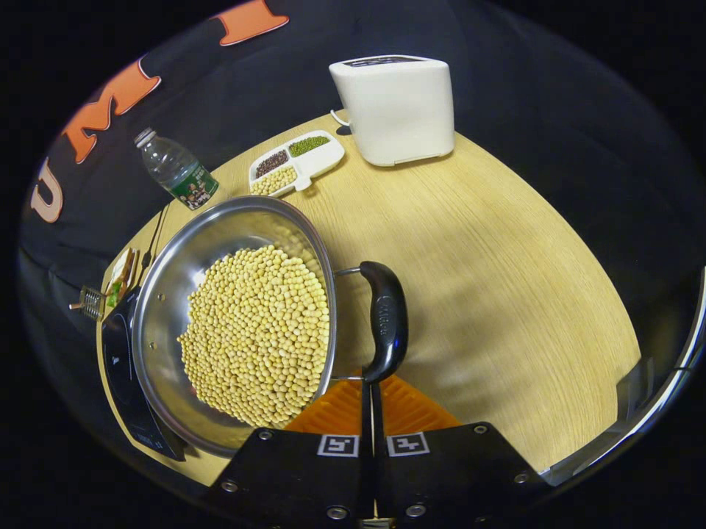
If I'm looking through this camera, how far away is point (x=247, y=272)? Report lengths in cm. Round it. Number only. 24
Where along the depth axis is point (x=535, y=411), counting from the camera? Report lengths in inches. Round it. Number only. 4
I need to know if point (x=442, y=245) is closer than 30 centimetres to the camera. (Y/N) Y
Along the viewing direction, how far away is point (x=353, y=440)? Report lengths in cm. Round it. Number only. 6
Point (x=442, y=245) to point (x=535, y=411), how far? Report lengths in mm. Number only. 172
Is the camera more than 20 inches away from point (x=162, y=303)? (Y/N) N
